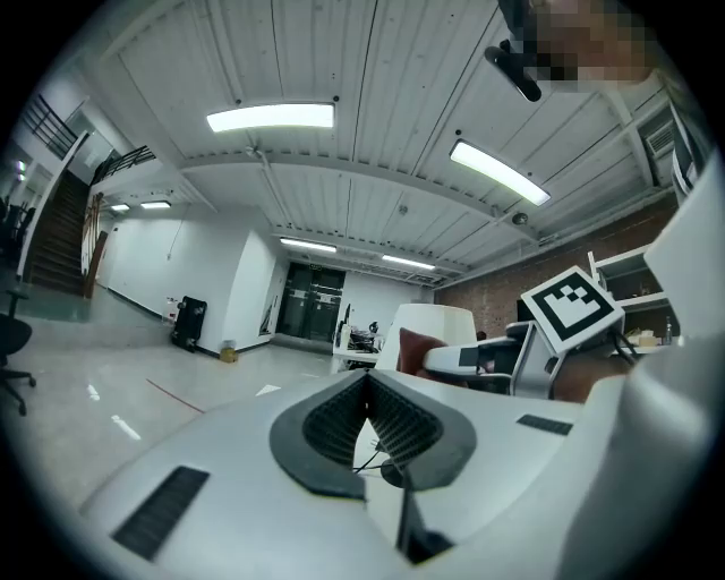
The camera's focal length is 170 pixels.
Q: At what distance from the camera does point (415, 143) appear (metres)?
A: 1.420 m
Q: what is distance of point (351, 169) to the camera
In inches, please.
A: 69.0 in
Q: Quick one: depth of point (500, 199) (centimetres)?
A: 180.9 cm
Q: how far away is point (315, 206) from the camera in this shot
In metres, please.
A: 2.721 m
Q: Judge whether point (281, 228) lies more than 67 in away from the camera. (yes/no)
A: Yes
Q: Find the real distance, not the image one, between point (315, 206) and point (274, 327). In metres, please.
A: 3.624 m
